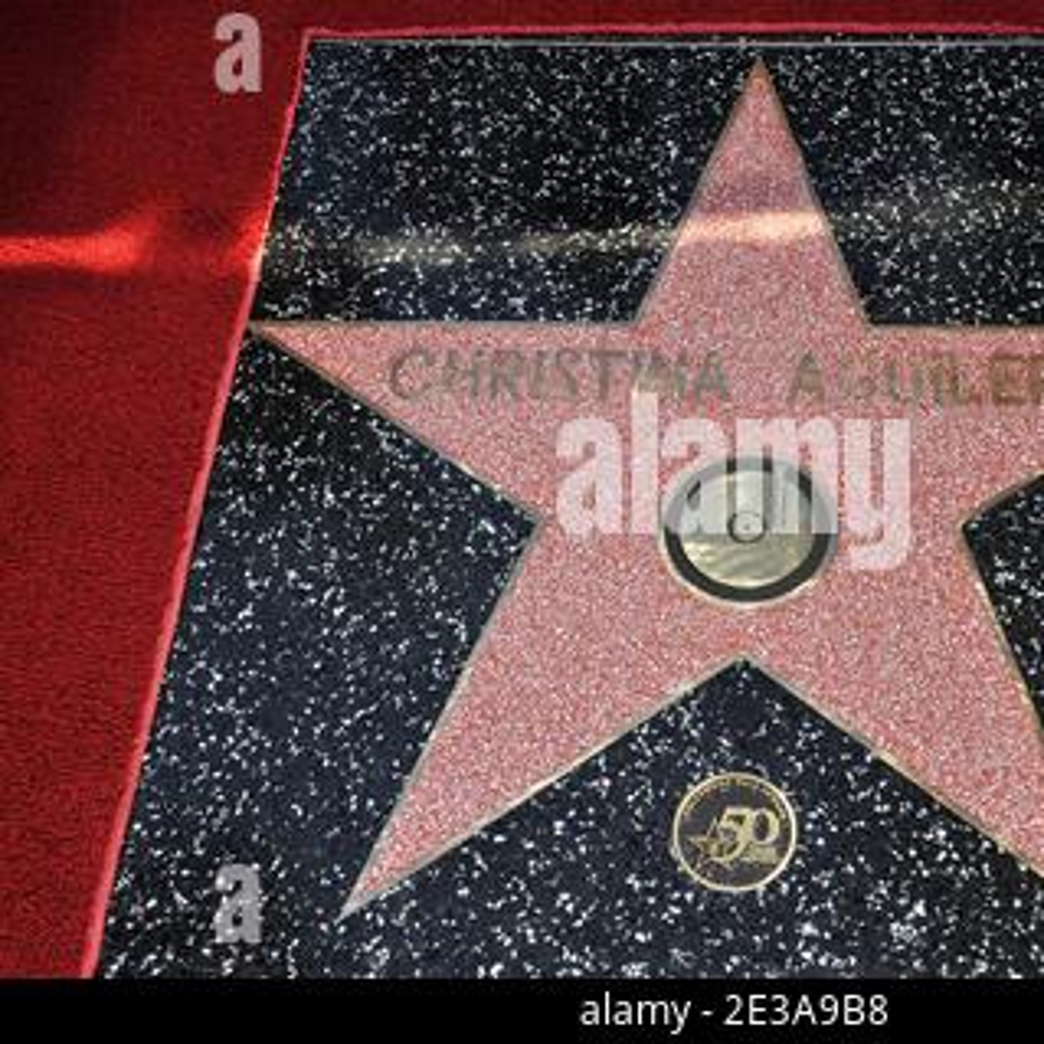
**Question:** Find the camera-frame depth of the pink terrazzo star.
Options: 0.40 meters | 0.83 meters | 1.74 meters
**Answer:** 1.74 meters

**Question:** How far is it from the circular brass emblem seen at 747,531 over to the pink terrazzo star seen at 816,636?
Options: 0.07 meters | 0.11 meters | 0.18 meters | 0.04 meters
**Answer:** 0.11 meters

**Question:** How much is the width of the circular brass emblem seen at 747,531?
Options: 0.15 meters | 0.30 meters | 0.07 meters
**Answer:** 0.15 meters

